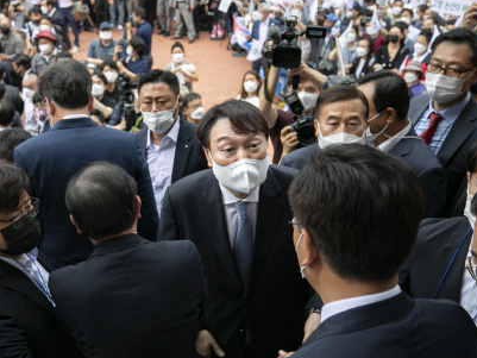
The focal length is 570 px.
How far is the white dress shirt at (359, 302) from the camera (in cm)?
165.6
